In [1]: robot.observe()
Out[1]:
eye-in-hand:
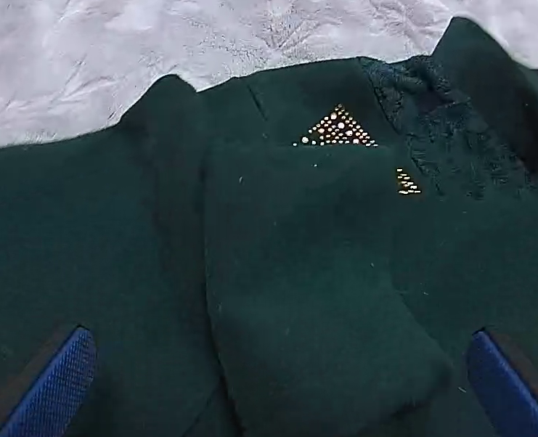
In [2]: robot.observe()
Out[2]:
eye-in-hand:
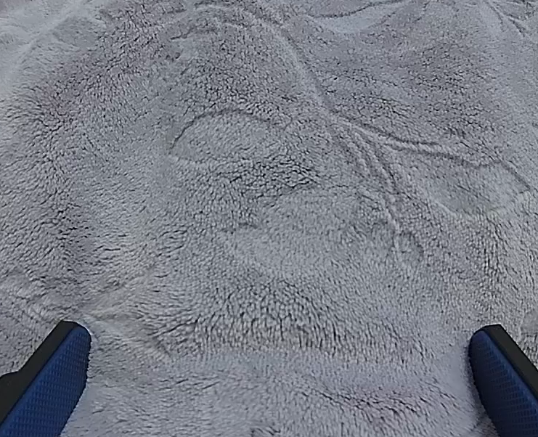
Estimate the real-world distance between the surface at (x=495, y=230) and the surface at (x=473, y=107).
3.2 cm
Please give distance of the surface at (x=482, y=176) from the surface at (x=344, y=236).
3.6 cm
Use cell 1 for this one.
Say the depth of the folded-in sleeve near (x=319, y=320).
15.3 cm
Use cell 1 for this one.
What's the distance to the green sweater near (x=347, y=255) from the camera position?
16.5 cm
